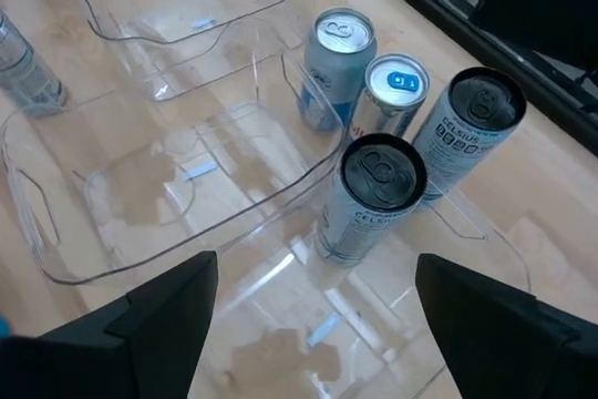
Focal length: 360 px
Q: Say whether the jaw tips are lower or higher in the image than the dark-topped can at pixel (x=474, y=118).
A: Lower.
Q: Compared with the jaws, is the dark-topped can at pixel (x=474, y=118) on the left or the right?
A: Right.
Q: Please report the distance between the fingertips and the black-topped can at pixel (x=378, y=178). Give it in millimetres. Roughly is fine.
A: Approximately 128 mm.
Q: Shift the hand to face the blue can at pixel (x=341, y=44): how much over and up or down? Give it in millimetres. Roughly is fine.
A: Right 38 mm, up 74 mm.
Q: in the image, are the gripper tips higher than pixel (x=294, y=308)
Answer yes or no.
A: Yes.
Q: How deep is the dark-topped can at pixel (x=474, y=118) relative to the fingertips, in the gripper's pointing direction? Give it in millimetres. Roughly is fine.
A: Approximately 153 mm.
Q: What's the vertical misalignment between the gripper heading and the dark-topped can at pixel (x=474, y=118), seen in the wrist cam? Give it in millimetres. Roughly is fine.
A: Up 24 mm.
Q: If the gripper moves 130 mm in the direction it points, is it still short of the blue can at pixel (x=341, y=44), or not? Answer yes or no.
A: Yes.
